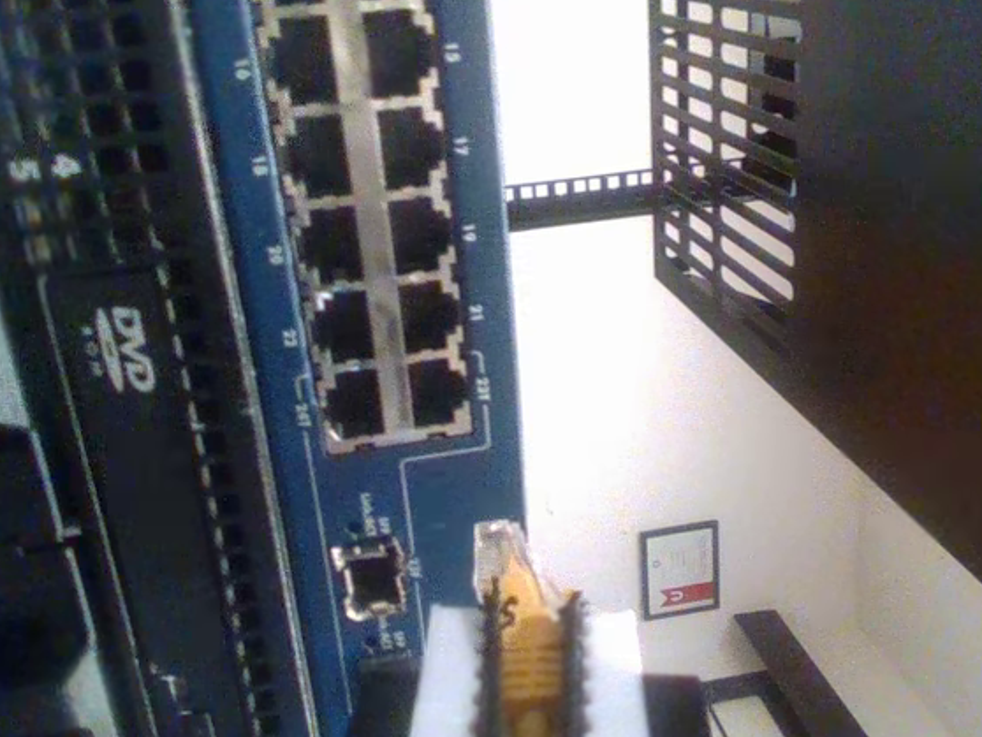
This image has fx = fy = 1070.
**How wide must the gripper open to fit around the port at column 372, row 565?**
11 millimetres.

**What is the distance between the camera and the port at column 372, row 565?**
196 millimetres.

